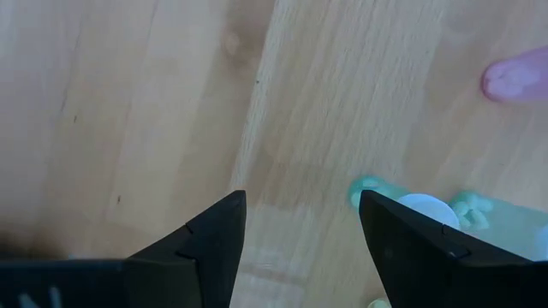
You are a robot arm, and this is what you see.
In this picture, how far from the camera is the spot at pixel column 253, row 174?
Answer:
0.162 m
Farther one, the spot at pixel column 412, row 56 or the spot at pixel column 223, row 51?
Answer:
the spot at pixel column 223, row 51
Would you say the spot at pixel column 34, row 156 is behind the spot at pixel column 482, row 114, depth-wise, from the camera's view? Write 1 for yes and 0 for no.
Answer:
1
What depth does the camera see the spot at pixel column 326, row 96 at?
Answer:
0.157 m
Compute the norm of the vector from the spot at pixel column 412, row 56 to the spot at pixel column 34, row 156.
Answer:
0.268 m
